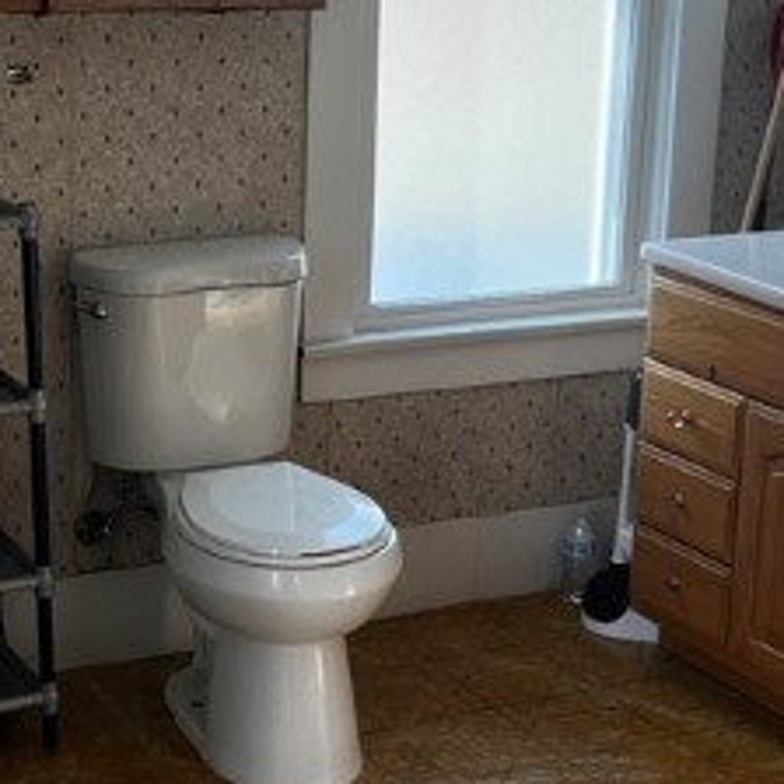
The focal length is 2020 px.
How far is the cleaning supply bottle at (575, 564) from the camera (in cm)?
419.7
